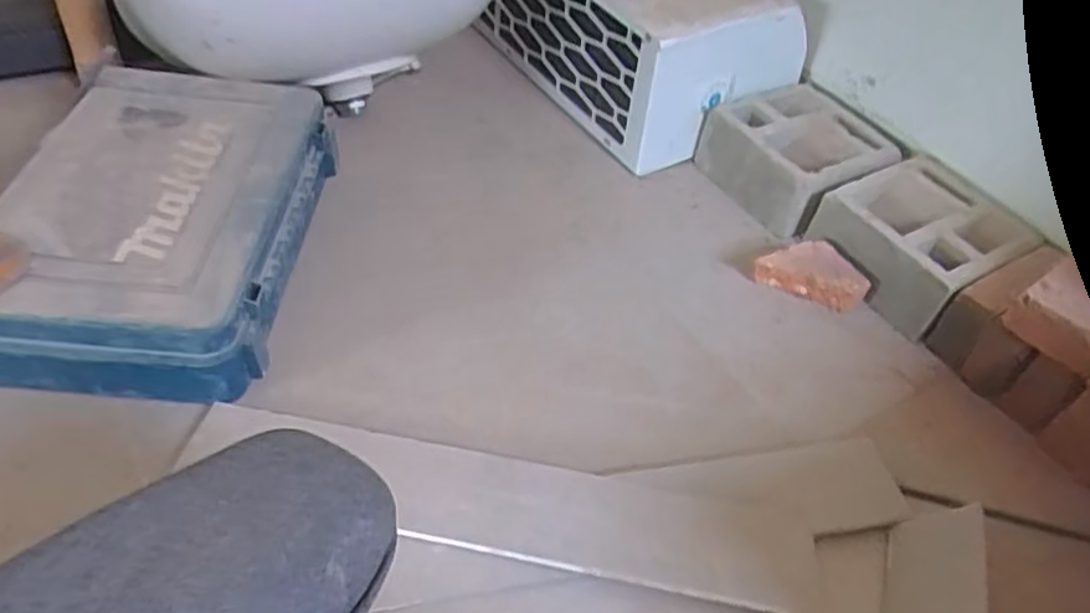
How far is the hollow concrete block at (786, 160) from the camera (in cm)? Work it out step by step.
Edges: (694, 162), (902, 155)
Real span ≈ 31.4 cm
Apparent span = √((902 − 694)² + (162 − 155)²) = 208 px
Focal length ≈ 760 px
Depth = focal length × real span / apparent span = 760 × 31.4 / 208 = 114.7 cm
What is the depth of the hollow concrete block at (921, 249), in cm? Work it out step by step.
Edges: (830, 191), (945, 306)
Real span ≈ 21.6 cm
Apparent span = √((945 − 830)² + (306 − 191)²) = 163 px
Depth = focal length × real span / apparent span = 760 × 21.6 / 163 = 100.7 cm
